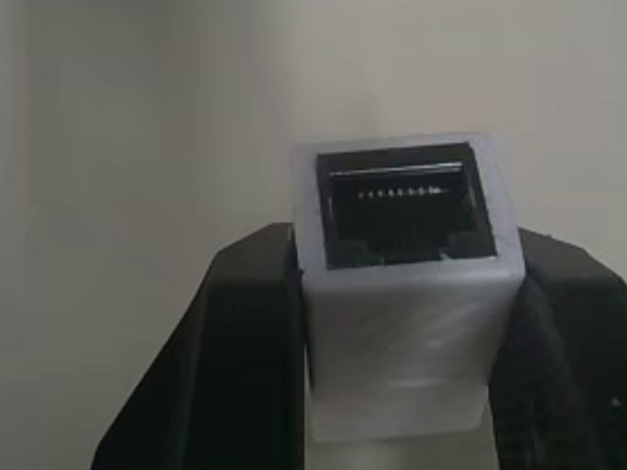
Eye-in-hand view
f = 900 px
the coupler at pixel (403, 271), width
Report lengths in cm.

2.0

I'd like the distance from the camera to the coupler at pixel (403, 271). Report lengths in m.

0.081

